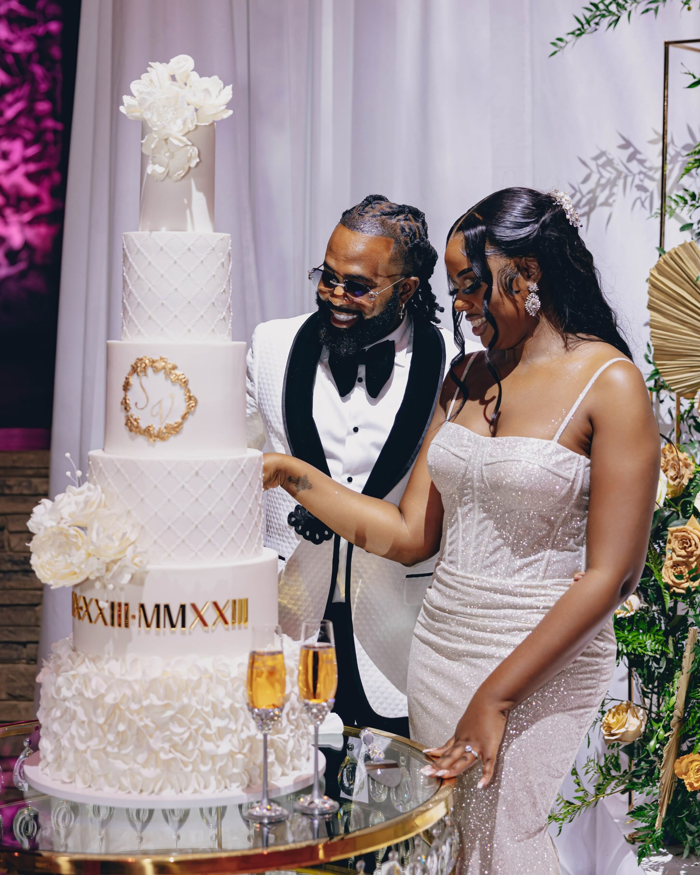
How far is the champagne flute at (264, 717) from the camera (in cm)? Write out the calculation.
Opposite edges: (265, 625), (264, 823)
Actual size ≈ 31.0 cm
Apparent size = √((265 - 264)² + (823 - 625)²) = 198 px
Focal length ≈ 990 px
Distance from the camera = focal length · actual size / apparent size = 990 · 31.0 / 198 = 155.0 cm
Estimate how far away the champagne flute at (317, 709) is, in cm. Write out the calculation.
Opposite edges: (317, 621), (316, 815)
Actual size ≈ 31.3 cm
Apparent size = √((317 - 316)² + (815 - 621)²) = 194 px
Distance from the camera = focal length · actual size / apparent size = 990 · 31.3 / 194 = 159.7 cm
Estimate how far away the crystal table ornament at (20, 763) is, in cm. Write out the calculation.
Opposite edges: (27, 737), (20, 790)
Actual size ≈ 9.5 cm
Apparent size = √((27 - 20)² + (790 - 737)²) = 53 px
Distance from the camera = focal length · actual size / apparent size = 990 · 9.5 / 53 = 177.5 cm
